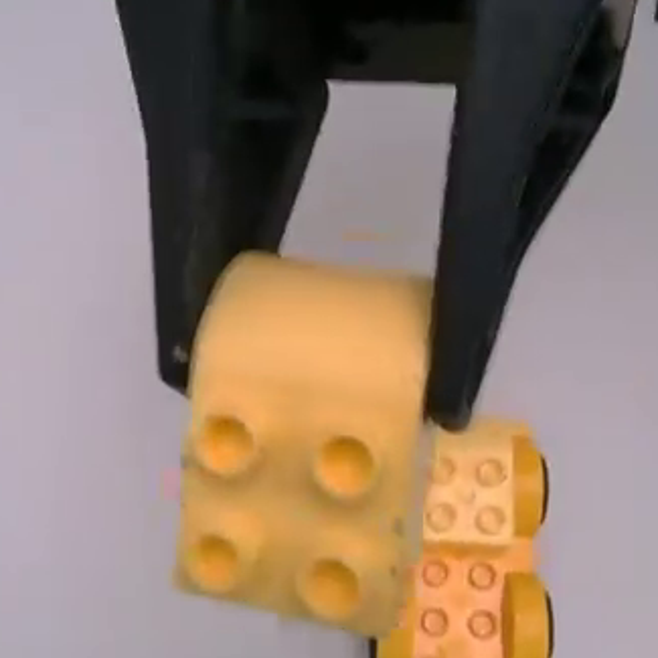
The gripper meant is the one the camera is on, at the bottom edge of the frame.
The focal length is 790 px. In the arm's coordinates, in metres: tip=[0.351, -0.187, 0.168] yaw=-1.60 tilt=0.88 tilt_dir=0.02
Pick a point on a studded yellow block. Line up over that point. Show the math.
Studded yellow block: pixel (304, 458)
Going straight down, the gripper lands at: (366, 636)
Offset right in the picture ≈ -0.007 m
Offset up in the picture ≈ 0.022 m
Picture right, in the arm's axes = (cos(yaw), sin(yaw)) = (cos(-1.60), sin(-1.60)) = (-0.029, -1.000)
Picture up, in the arm's axes = (-sin(yaw), cos(yaw)) = (1.000, -0.029)
Move = offset right * picture right + offset up * picture up = -0.007 * (-0.029, -1.000) + 0.022 * (1.000, -0.029) = (0.022, 0.006) m
Goal = tip + move = (0.351, -0.187) + (0.022, 0.006) = (0.373, -0.181) m
Distance to move = sqrt(0.022^2 + 0.006^2) = 0.023 m
Lined up before moving (within 0.02 m)? 0.023 >= 0.02, so no
